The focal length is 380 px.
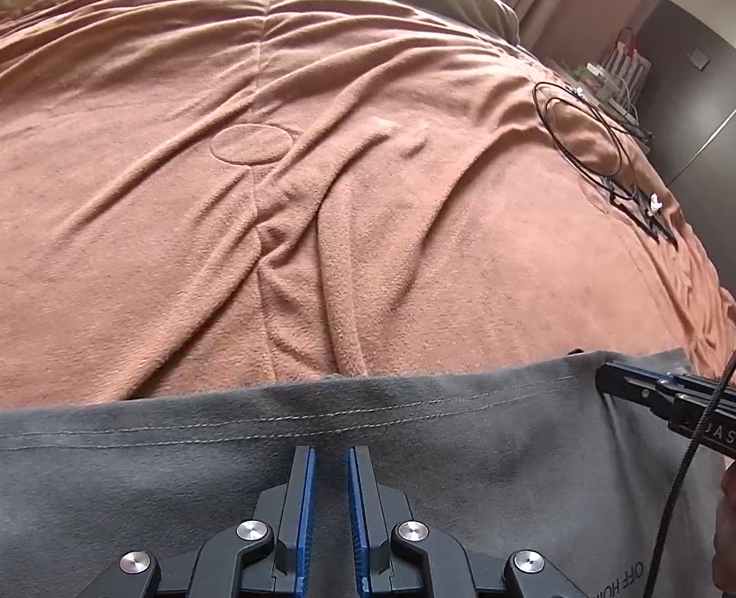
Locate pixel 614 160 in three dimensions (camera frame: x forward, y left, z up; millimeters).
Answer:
(468, -380, 226)

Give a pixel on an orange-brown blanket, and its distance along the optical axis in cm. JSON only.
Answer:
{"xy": [139, 237], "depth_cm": 16.4}

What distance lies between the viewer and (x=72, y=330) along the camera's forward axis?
126 millimetres

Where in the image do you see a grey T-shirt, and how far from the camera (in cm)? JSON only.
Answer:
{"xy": [78, 484], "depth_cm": 8.9}

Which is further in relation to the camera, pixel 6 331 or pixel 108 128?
pixel 108 128

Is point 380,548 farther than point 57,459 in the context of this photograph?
No

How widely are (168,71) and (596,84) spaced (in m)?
1.434

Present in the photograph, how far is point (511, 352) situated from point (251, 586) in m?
0.179

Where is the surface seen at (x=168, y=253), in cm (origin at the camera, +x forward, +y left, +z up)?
(16.3, 9.4, 2.4)

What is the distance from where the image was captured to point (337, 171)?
0.743 feet

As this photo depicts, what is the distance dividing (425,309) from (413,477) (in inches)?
3.51

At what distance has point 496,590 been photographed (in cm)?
5.6

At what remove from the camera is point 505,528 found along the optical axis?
128 millimetres

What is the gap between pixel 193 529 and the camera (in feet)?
0.311

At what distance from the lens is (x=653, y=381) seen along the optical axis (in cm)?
15.5

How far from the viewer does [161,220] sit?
0.173 m

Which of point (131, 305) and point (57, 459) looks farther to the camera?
point (131, 305)

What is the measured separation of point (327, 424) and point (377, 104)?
0.917 ft

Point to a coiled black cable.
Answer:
[580,133]

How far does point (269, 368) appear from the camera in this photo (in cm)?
15.0
